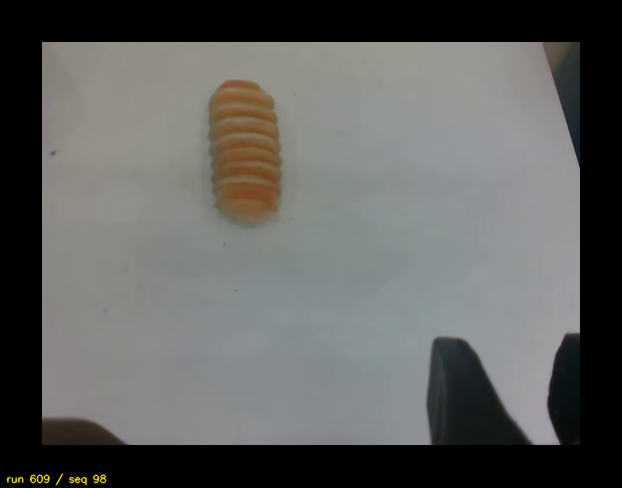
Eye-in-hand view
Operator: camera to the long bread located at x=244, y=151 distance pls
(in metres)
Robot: 0.447 metres
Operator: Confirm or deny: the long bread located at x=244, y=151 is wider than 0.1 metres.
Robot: no
